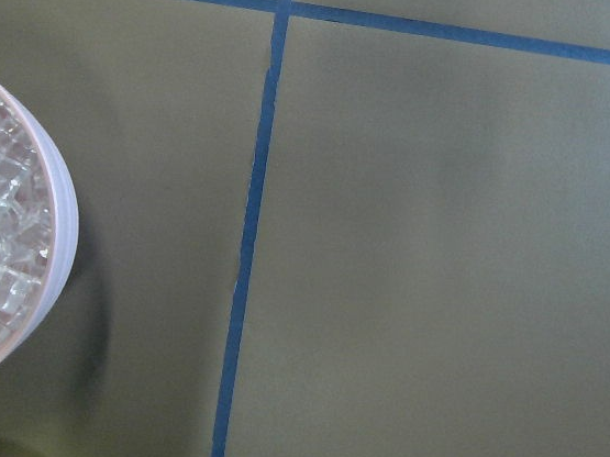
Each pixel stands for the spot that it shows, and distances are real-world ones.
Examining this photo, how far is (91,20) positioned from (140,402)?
0.276 metres

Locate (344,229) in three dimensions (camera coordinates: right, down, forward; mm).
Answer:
(29, 0, 367)

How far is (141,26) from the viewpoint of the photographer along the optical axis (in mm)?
364

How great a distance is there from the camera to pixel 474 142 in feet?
1.191

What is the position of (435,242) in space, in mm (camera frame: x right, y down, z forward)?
(95, 10, 366)

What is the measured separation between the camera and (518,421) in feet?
1.210

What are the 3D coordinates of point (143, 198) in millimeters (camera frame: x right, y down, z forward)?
(-115, -22, 368)

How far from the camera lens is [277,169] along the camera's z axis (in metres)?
0.366

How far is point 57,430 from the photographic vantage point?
37.3cm

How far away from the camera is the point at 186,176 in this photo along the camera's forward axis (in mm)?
367

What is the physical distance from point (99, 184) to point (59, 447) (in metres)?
0.192

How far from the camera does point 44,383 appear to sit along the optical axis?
1.222 ft

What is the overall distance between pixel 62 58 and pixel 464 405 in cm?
38.2

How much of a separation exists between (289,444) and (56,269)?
203 mm

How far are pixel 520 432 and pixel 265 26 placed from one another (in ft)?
1.142

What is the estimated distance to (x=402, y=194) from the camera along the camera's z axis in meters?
0.365

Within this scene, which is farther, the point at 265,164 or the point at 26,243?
the point at 265,164

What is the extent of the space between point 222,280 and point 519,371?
226mm

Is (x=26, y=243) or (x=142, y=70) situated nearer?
(x=26, y=243)

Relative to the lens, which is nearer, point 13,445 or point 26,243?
point 26,243

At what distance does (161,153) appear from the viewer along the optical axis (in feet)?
1.202
